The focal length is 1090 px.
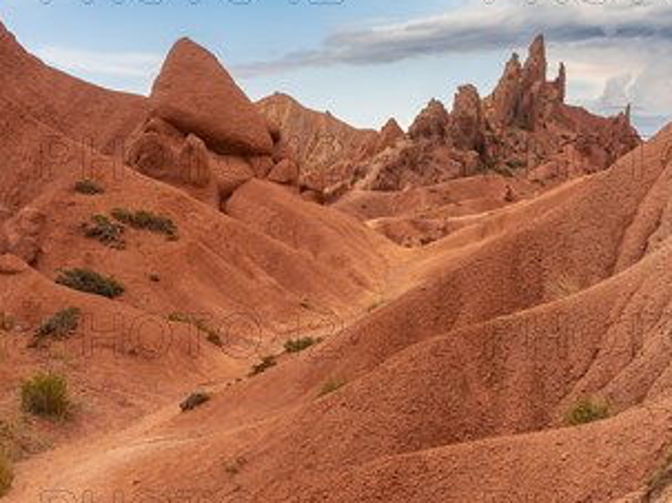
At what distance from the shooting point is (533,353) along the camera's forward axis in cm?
1272

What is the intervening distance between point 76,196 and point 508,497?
25.4 meters

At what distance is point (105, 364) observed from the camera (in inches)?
876

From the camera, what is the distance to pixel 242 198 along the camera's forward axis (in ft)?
137

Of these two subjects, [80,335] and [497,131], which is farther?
[497,131]

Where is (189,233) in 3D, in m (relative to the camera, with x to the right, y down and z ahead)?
(-4.43, -0.54, 32.91)

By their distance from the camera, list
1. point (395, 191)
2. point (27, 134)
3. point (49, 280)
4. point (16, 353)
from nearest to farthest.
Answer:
point (16, 353), point (49, 280), point (27, 134), point (395, 191)

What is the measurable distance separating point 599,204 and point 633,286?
6.09m

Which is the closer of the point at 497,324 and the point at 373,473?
the point at 373,473

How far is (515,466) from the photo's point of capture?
26.8 ft

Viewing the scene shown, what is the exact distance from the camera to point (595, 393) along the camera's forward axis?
12.1 meters

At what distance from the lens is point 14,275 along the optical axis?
25256mm

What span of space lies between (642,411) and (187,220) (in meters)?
26.3

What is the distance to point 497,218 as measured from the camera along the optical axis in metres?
46.9

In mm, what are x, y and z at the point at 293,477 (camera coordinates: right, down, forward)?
(-449, 2363, 11586)

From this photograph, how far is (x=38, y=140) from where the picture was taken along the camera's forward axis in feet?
110

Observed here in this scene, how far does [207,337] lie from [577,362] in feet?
50.2

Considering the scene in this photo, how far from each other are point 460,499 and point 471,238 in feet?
126

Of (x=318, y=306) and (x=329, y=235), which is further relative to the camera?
(x=329, y=235)

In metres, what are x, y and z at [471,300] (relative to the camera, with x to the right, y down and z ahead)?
(2.11, 0.76, 17.45)

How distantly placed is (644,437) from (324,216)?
1448 inches

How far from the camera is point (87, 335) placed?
23.4 metres

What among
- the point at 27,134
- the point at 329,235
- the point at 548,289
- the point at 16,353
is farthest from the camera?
the point at 329,235
